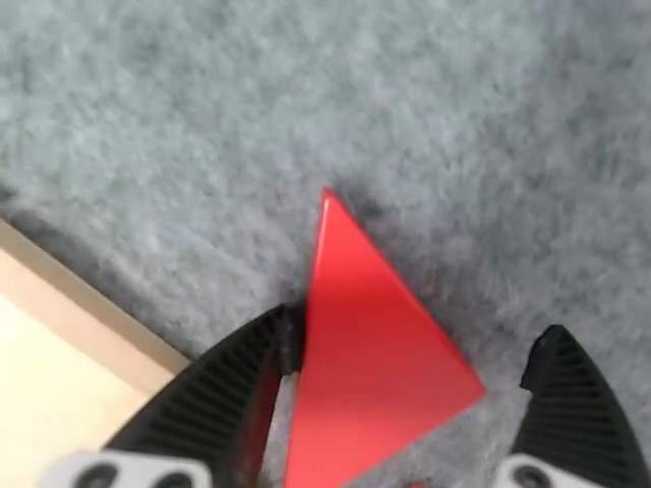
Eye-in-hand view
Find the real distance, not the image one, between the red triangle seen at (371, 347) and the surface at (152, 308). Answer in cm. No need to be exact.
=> 6 cm
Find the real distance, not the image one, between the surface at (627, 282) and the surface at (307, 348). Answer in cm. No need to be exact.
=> 9 cm
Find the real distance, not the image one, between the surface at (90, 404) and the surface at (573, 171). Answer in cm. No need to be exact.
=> 13 cm
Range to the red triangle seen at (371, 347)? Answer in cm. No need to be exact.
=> 12 cm
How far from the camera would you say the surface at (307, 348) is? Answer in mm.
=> 115 mm
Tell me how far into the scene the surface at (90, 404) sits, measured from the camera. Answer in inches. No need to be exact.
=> 5 in
